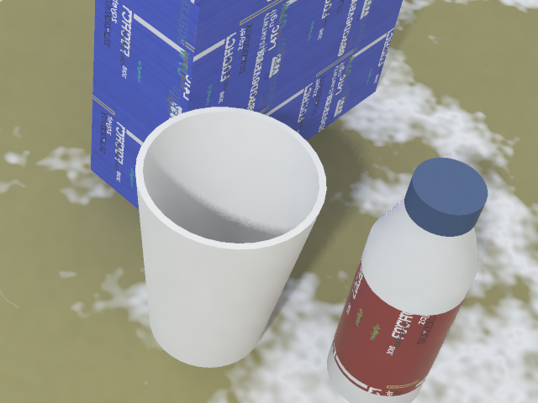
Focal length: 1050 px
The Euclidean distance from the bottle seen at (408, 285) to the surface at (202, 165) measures 0.114 meters.
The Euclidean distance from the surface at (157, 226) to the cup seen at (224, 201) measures 0.079 meters.
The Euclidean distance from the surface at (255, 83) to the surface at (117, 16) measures 0.076 meters.
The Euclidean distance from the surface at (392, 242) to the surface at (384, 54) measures 0.218 meters.
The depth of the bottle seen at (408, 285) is 0.422 meters.
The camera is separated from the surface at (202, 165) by 0.477 meters.
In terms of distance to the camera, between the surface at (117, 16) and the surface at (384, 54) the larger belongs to the surface at (384, 54).
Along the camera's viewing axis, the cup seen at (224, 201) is 0.494 meters out.
